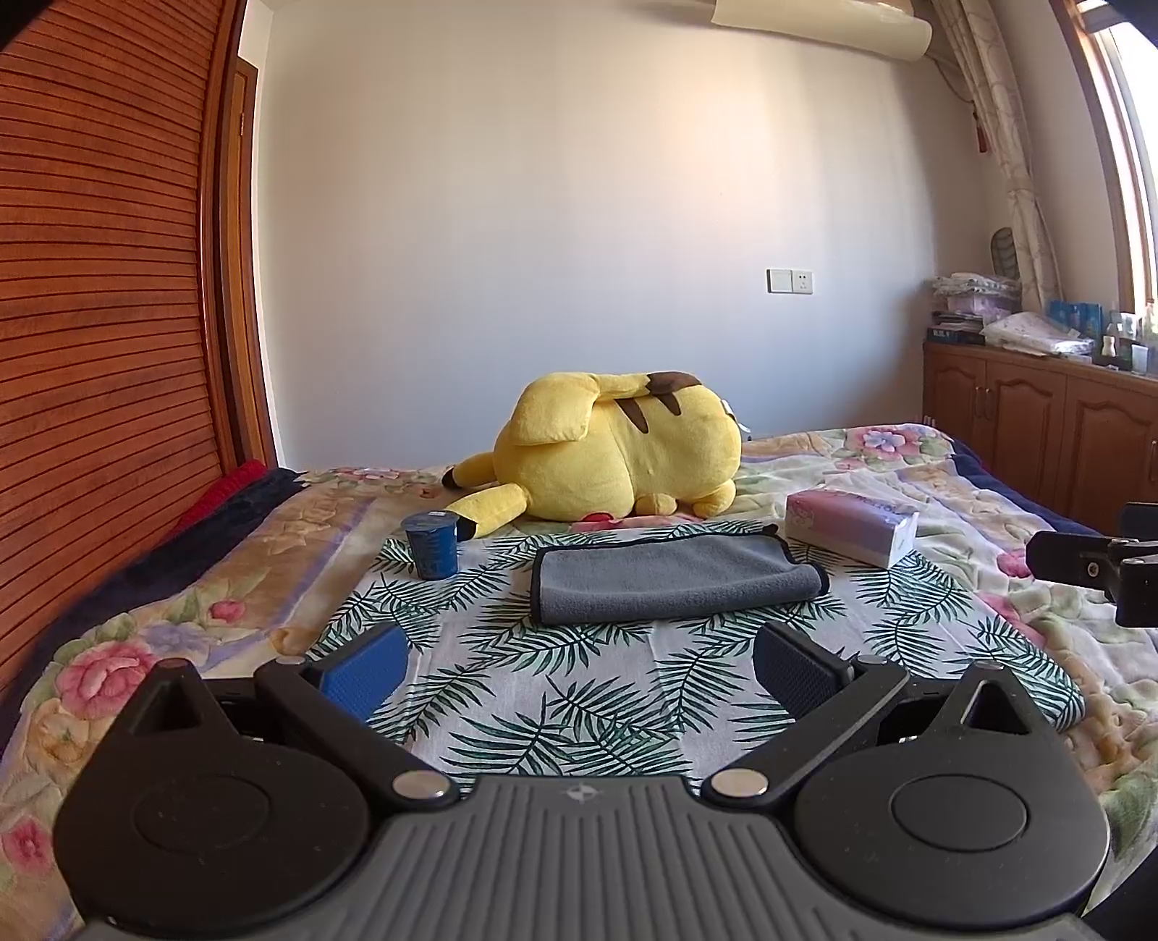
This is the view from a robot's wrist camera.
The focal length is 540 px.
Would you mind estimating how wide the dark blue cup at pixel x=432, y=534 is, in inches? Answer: about 2.1 in
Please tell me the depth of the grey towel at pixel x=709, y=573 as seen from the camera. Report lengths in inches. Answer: about 21.9 in
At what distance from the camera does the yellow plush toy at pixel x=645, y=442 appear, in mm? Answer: about 805 mm
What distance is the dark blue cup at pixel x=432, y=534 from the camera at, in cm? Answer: about 58.3 cm
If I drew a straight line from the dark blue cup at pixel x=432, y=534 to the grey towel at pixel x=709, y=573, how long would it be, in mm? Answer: about 305 mm
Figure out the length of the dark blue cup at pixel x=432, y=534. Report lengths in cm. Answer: about 7.9 cm
